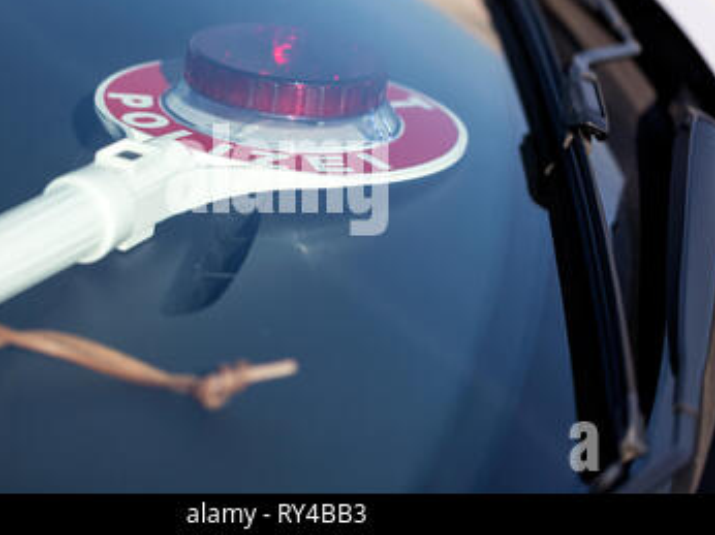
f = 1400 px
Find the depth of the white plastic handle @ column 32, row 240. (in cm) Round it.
50cm or so.
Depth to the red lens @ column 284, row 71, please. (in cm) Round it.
It's 61cm away.
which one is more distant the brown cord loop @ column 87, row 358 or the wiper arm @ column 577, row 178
That would be the wiper arm.
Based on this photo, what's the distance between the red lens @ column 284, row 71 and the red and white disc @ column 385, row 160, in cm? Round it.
Just about 6cm.
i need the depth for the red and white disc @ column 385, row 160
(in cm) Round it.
61cm, roughly.
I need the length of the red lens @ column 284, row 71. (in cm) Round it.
Roughly 9cm at its longest.
